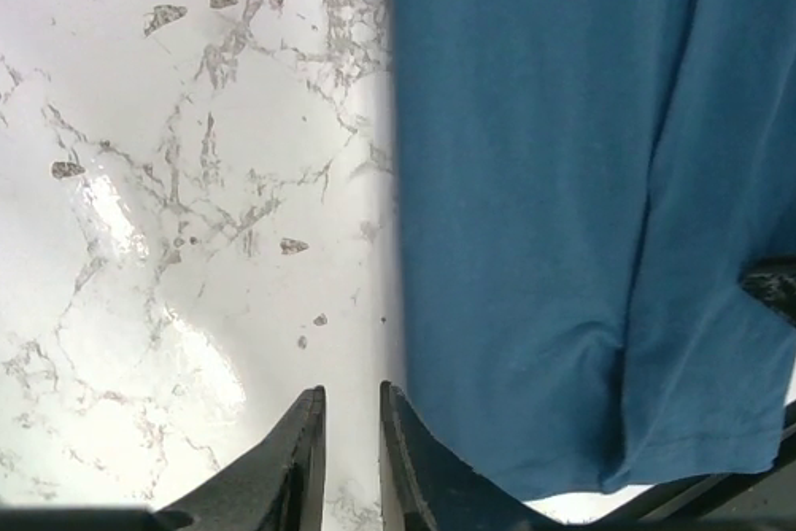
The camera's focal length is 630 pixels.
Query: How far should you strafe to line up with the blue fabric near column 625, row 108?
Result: right 11.4 cm
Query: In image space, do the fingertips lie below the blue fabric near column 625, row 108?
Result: yes
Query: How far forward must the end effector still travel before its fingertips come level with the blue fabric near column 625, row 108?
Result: 15.1 cm
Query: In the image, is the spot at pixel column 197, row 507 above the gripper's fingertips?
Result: no
